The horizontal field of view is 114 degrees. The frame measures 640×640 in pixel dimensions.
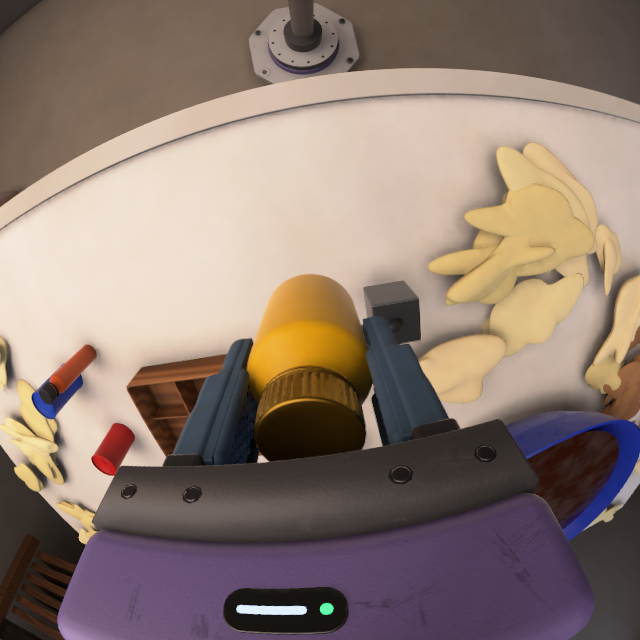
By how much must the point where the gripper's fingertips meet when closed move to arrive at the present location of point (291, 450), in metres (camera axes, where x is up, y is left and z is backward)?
(-0.026, 0.005, 0.054)

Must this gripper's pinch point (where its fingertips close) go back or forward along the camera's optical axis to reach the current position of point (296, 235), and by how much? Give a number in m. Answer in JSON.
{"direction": "forward", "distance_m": 0.229}

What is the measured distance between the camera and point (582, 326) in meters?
0.447

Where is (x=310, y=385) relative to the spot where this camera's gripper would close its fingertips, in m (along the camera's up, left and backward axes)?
(-0.004, -0.001, 0.057)

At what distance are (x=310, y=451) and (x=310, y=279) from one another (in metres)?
0.091

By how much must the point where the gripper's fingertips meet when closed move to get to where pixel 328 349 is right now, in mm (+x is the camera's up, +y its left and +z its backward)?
(6, -7, 40)

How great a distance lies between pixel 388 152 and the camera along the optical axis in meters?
0.341

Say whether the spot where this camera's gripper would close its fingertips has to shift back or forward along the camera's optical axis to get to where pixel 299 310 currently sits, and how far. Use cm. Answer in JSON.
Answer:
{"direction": "back", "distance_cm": 2.5}

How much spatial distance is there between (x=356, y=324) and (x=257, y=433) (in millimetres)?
64

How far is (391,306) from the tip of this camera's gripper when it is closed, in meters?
0.184

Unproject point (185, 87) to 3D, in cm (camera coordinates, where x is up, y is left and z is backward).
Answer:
(83.1, 48.1, -87.4)

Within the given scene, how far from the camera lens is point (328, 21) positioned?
0.714 metres

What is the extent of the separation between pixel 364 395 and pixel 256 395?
0.043 meters

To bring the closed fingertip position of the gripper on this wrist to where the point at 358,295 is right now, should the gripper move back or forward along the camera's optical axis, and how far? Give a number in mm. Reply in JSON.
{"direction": "forward", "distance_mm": 264}

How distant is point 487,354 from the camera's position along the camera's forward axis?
1.348ft

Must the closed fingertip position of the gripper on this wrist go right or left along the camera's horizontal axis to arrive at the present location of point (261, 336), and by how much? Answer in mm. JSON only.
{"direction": "left", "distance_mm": 19}

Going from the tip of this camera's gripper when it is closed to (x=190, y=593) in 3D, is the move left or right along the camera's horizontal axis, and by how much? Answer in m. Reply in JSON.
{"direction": "left", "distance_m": 0.017}

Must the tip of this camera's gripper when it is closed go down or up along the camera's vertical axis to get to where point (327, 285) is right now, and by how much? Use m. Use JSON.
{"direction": "up", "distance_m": 0.033}

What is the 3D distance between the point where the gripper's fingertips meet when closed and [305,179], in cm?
27.1

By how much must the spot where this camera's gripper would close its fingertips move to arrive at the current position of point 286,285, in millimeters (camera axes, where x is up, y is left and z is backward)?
(34, 13, -12)
